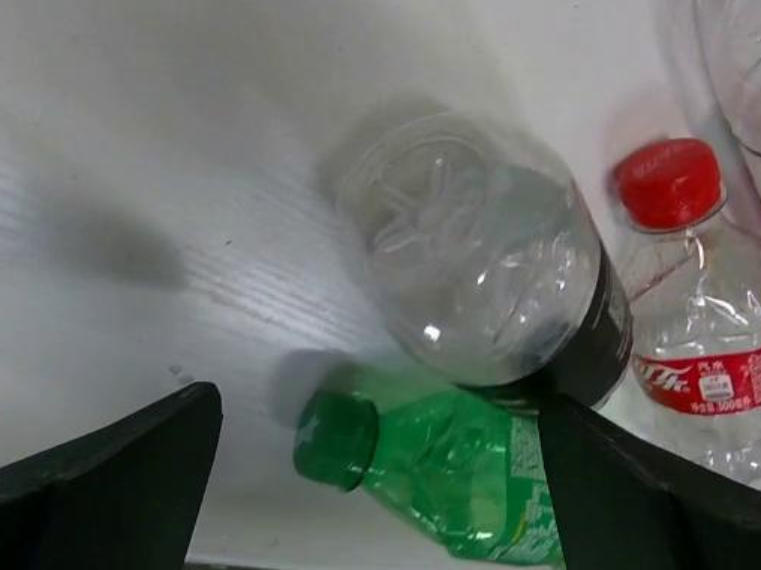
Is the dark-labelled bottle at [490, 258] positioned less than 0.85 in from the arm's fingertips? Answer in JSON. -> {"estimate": false}
